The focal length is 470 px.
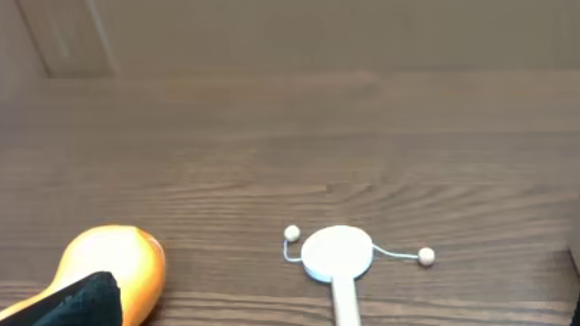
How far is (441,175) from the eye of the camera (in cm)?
39.3

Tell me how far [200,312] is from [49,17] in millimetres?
520

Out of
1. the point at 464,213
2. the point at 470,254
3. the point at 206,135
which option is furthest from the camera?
the point at 206,135

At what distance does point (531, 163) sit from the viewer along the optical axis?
1.274 ft

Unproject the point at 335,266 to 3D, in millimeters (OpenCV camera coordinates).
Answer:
(31, 69, 318)

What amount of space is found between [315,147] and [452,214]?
0.518 ft

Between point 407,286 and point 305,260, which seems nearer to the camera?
point 407,286

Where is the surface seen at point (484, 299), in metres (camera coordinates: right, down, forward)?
(0.123, 0.086, 0.286)

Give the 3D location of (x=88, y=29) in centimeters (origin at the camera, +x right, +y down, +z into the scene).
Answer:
(-26.8, -18.0, 65.3)

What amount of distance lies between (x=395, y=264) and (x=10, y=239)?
12.26 inches

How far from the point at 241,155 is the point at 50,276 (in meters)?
0.18

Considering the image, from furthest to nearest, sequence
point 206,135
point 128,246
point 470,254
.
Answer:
point 206,135
point 470,254
point 128,246

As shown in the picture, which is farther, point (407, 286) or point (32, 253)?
point (32, 253)

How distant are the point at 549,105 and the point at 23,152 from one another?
1.848 feet

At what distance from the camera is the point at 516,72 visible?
0.53m

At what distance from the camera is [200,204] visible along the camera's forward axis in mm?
413

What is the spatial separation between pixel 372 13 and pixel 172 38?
266mm

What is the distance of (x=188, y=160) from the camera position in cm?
47.6

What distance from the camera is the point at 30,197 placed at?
461 mm

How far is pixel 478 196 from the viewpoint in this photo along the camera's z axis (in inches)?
14.35

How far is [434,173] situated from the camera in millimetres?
398

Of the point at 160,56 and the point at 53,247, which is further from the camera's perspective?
the point at 160,56

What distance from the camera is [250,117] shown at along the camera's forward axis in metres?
0.53
